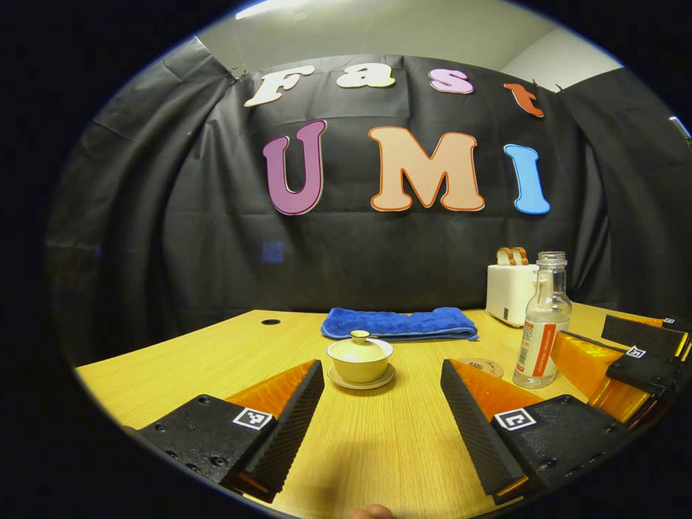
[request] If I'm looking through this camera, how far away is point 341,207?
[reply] It's roughly 64.9 cm from the lens.
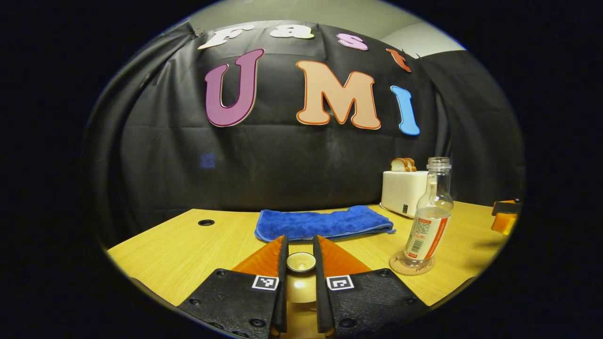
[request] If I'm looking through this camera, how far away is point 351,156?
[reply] It's roughly 51.7 cm from the lens.
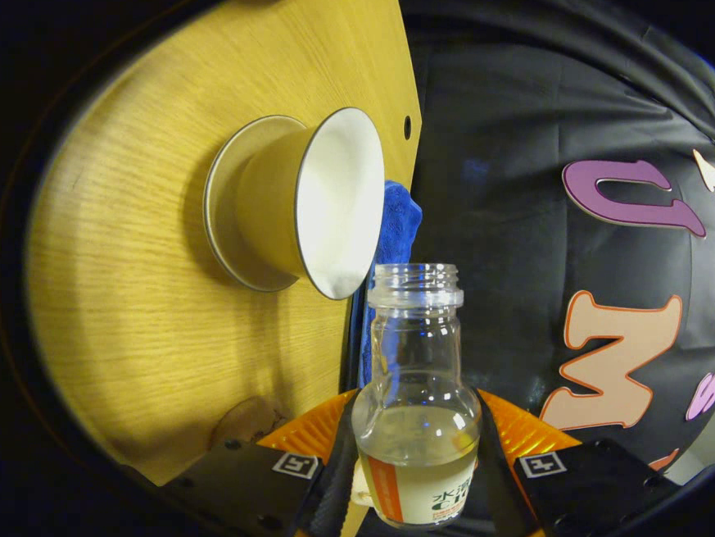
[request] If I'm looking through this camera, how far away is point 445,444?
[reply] It's roughly 7.6 cm from the lens.
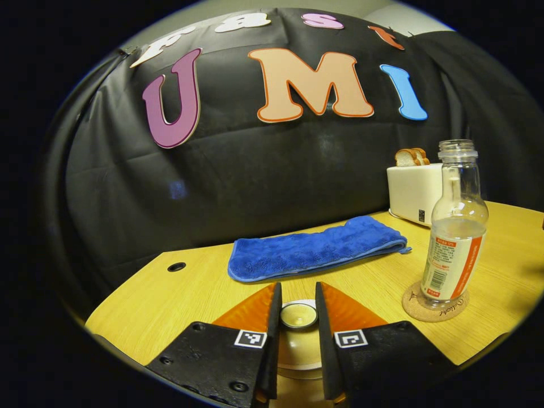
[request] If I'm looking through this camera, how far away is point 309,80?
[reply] It's roughly 37.4 cm from the lens.
